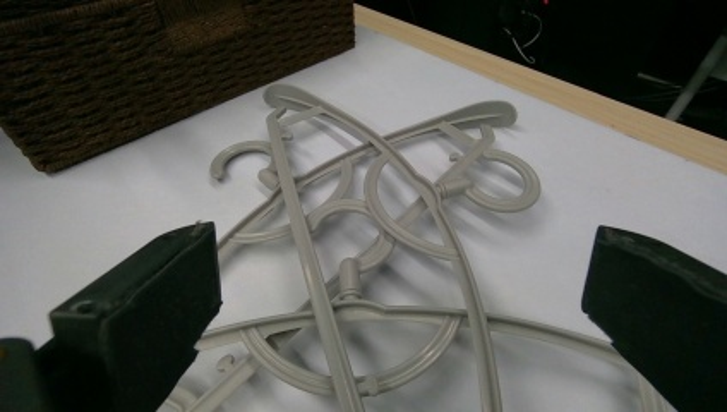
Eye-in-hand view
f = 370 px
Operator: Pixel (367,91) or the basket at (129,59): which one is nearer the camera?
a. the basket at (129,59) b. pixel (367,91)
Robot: a
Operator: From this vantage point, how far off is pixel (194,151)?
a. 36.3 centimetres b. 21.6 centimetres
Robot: a
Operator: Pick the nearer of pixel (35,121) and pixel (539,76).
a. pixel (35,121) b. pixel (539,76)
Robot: a
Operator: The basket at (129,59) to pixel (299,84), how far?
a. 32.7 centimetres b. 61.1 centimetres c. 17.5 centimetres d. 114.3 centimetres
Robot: c
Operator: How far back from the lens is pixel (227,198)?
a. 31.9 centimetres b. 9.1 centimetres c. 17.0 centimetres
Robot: a
